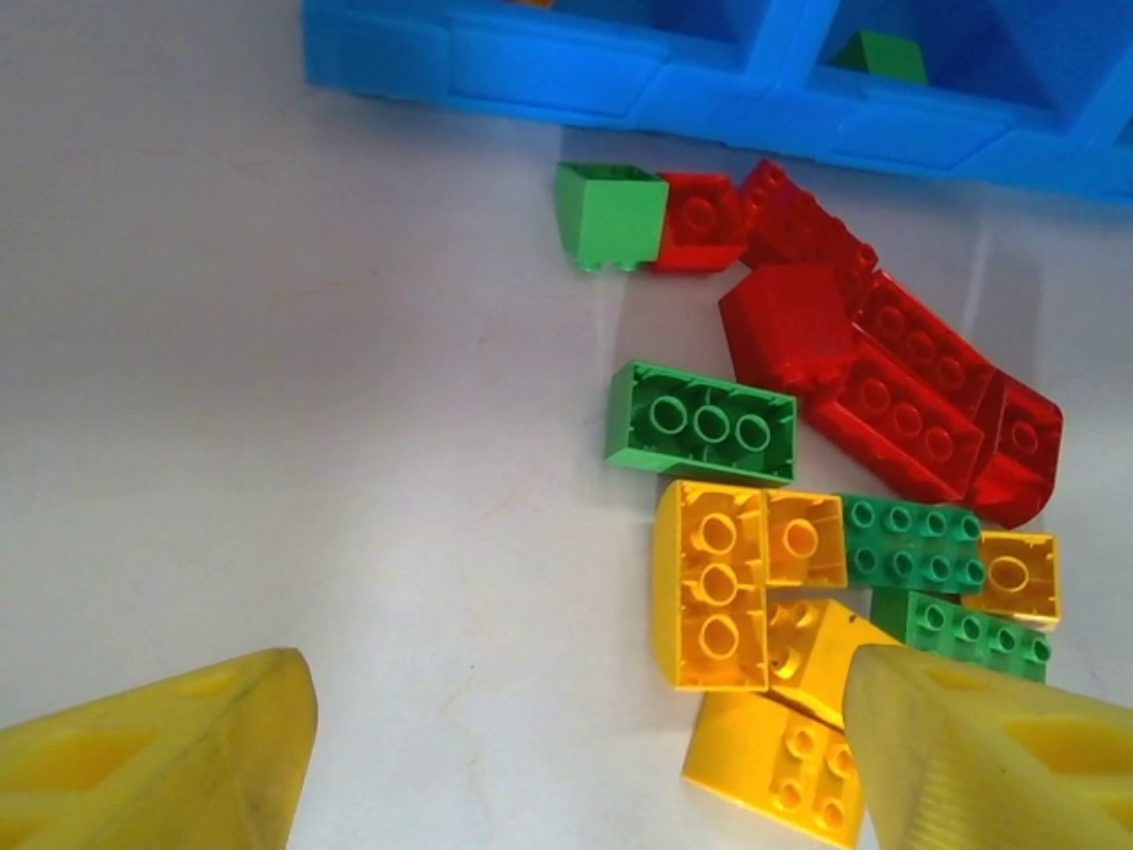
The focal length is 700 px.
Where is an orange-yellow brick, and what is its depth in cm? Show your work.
Position in the image: (762, 753)
Edge pixels: (762, 812), (804, 716)
Size in the image = sqrt((804 - 762)^2 + (812 - 716)^2) = 105 px
Actual size ≈ 3.1 cm
Distance from the camera = focal length * actual size / size in the image = 700 * 3.1 / 105 = 20.7 cm
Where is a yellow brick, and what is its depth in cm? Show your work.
Position in the image: (1020, 588)
Edge pixels: (1009, 615), (1033, 533)
Size in the image = sqrt((1033 - 1009)^2 + (615 - 533)^2) = 85 px
Actual size ≈ 3.3 cm
Distance from the camera = focal length * actual size / size in the image = 700 * 3.3 / 85 = 27.2 cm
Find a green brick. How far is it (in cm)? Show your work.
Position in the image: (678, 424)
Edge pixels: (610, 410), (793, 443)
Size in the image = sqrt((793 - 610)^2 + (443 - 410)^2) = 186 px
Actual size ≈ 6.6 cm
Distance from the camera = focal length * actual size / size in the image = 700 * 6.6 / 186 = 24.8 cm
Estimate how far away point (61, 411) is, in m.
0.20
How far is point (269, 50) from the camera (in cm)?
24.4
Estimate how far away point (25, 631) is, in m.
0.18
